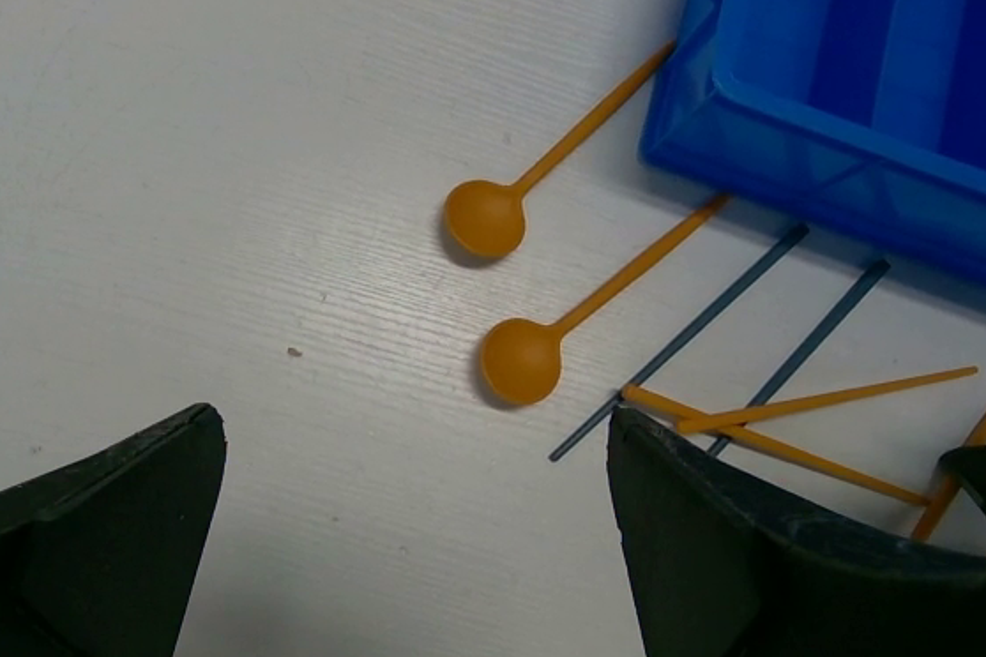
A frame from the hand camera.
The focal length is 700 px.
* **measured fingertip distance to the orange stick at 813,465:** 29 cm
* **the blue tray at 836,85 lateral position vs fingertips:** Right 21 cm
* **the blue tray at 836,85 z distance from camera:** 36 cm
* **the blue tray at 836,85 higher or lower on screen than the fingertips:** Higher
